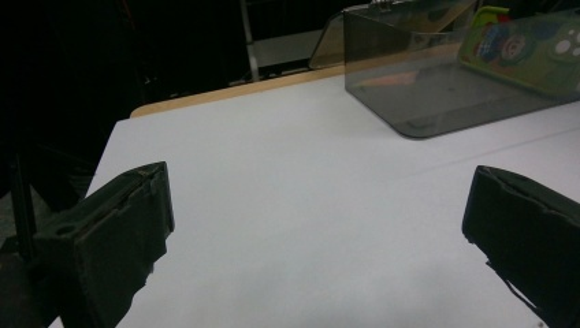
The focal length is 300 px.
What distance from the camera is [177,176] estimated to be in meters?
0.280

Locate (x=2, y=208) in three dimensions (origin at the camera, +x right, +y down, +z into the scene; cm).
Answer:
(-108.9, 16.6, 111.7)

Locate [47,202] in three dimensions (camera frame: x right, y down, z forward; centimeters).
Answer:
(-99.3, 15.7, 120.4)

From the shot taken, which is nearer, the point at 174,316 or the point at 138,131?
the point at 174,316

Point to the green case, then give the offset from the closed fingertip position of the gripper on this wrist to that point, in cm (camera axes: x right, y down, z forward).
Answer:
[527, 55], offset (20.2, -10.5, 14.9)

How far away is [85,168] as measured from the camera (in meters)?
1.231

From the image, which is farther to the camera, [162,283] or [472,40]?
[472,40]

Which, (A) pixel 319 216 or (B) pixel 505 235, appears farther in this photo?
(A) pixel 319 216

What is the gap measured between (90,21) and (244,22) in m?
0.683

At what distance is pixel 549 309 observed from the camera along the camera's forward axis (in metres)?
0.067

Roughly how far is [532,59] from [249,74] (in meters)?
1.575

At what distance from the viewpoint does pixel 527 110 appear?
302 millimetres

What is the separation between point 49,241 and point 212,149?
264 mm

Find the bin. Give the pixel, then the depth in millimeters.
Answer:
(411,103), 272 millimeters

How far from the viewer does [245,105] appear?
15.55 inches

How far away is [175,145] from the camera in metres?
0.328

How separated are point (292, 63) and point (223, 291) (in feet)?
5.604

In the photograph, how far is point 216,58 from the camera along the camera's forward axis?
1.577m

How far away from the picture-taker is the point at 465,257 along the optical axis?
0.181 m
